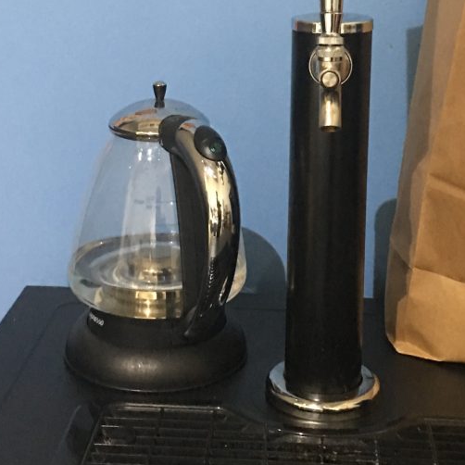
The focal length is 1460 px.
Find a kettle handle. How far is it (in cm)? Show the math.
Location: (203, 217)
Endpoints: (194, 119), (211, 327)
Size in pixels = √((211 - 194)² + (327 - 119)²) = 209 px
Real size ≈ 17.4 cm
Depth = focal length · real size / size in pixels = 1460 · 17.4 / 209 = 121.6 cm
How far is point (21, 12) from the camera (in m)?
1.479
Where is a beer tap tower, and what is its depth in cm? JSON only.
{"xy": [330, 55], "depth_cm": 118.2}
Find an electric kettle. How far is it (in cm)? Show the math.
Location: (158, 255)
Endpoints: (150, 388), (164, 84)
Size in pixels = √((164 - 150)² + (388 - 84)²) = 304 px
Real size ≈ 26.4 cm
Depth = focal length · real size / size in pixels = 1460 · 26.4 / 304 = 126.8 cm
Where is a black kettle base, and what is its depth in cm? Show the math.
Location: (154, 359)
Endpoints: (65, 359), (245, 359)
Size in pixels = 245 - 65 = 180 px
Real size ≈ 15.5 cm
Depth = focal length · real size / size in pixels = 1460 · 15.5 / 180 = 125.7 cm
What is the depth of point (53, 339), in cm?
134.9
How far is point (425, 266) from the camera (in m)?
1.297
